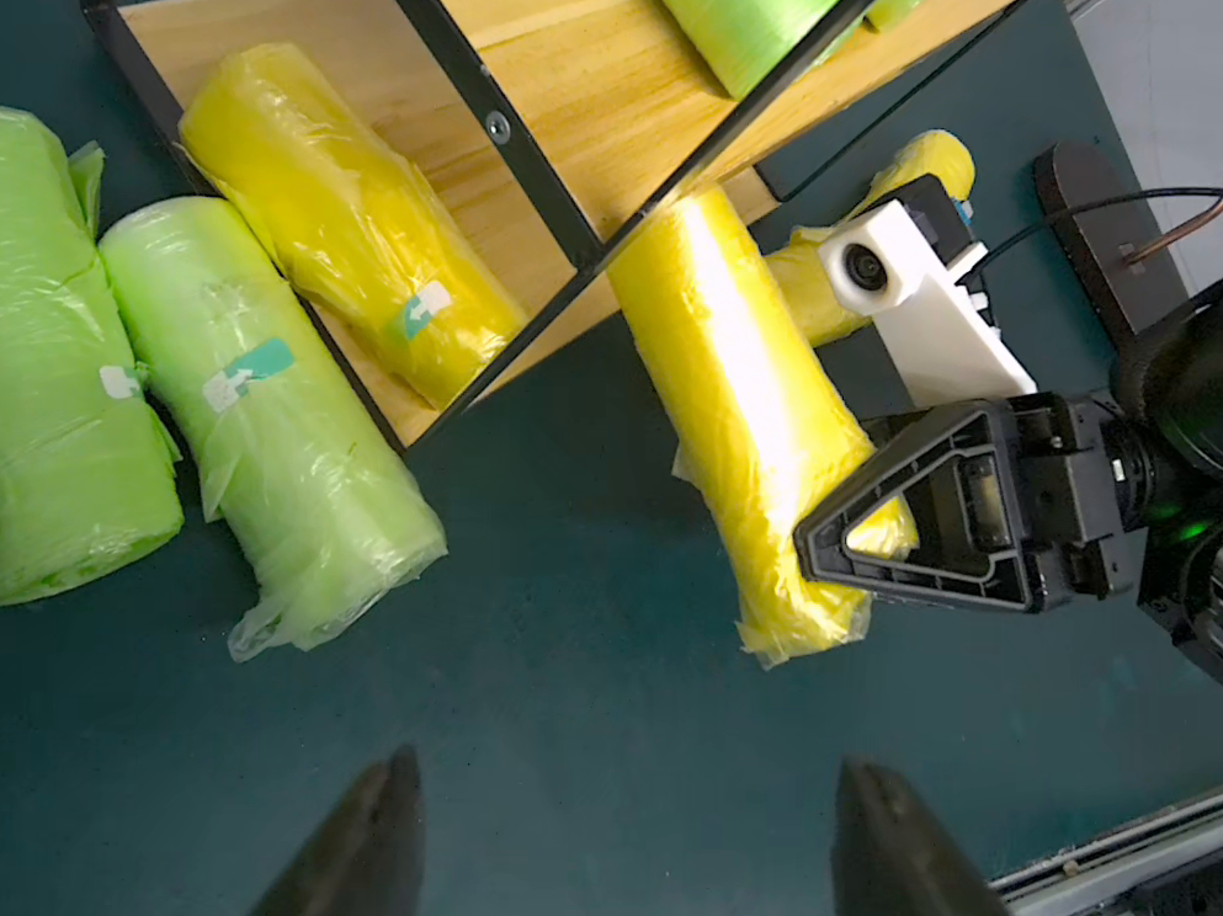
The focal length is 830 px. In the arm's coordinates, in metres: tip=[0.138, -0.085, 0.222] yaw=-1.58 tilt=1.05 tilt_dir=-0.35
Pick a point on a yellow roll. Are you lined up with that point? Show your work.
Yellow roll: pixel (346, 217)
Where the gripper would land if lowered straight down: (288, 809)
Gap right in the image ≈ -0.024 m, after correcting for the viewing angle (in raw pixels, the point is right of the landing spot)
Gap up in the image ≈ 0.166 m
Image right, in the arm's axes = (cos(yaw), sin(yaw)) = (cos(-1.58), sin(-1.58)) = (-0.009, -1.000)
Image up, in the arm's axes = (-sin(yaw), cos(yaw)) = (1.000, -0.009)
Move = gap right · image right + gap up · image up = -0.024 · (-0.009, -1.000) + 0.166 · (1.000, -0.009) = (0.166, 0.023) m
New position = tip + move = (0.138, -0.085) + (0.166, 0.023) = (0.304, -0.062) m
Length of the move = √(0.166² + 0.023²) = 0.168 m
Lined up (within 0.02 m)? 0.168 ≥ 0.02, so no
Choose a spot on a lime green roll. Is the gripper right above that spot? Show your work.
Lime green roll: pixel (59, 452)
Where the gripper would land if lowered straight down: (288, 809)
Gap right in the image ≈ -0.083 m
Gap up in the image ≈ 0.080 m
Image right, in the arm's axes = (cos(yaw), sin(yaw)) = (cos(-1.58), sin(-1.58)) = (-0.009, -1.000)
Image up, in the arm's axes = (-sin(yaw), cos(yaw)) = (1.000, -0.009)
Move = gap right · image right + gap up · image up = -0.083 · (-0.009, -1.000) + 0.080 · (1.000, -0.009) = (0.081, 0.082) m
New position = tip + move = (0.138, -0.085) + (0.081, 0.082) = (0.219, -0.003) m
Length of the move = √(0.081² + 0.082²) = 0.115 m
Lined up (within 0.02 m)? 0.115 ≥ 0.02, so no
